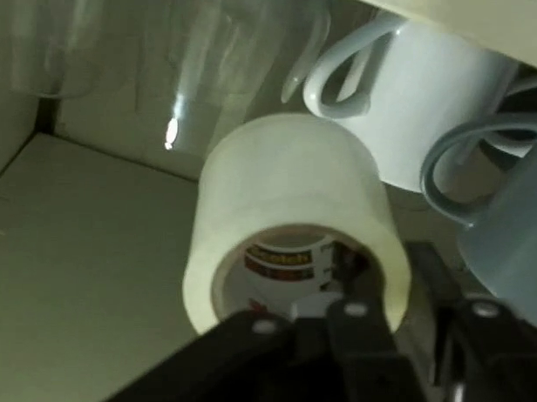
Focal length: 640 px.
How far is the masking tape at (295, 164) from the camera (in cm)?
16.5
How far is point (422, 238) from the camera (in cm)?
60.7
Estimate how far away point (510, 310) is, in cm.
12.9
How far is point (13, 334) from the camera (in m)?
0.382
